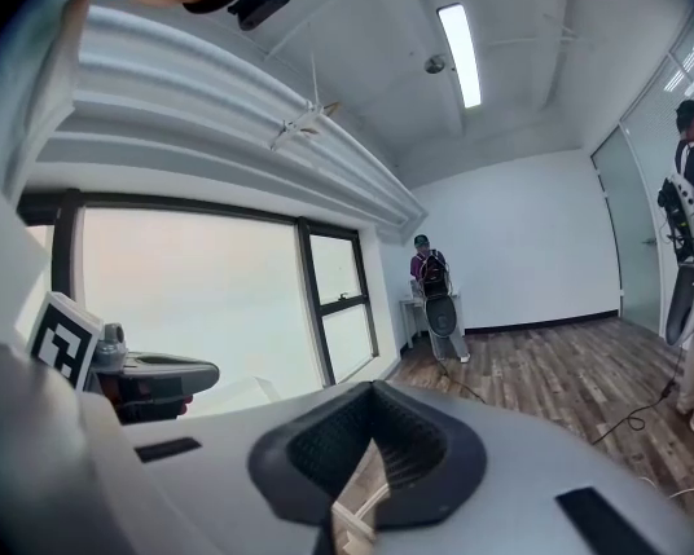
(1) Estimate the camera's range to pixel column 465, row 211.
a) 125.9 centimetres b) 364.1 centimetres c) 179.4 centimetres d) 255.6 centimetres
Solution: d)
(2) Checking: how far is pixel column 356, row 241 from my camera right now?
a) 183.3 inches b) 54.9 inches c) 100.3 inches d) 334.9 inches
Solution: c)
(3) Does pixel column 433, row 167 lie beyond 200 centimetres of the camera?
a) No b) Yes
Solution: b)
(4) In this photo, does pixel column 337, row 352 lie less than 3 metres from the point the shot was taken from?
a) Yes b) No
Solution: a)
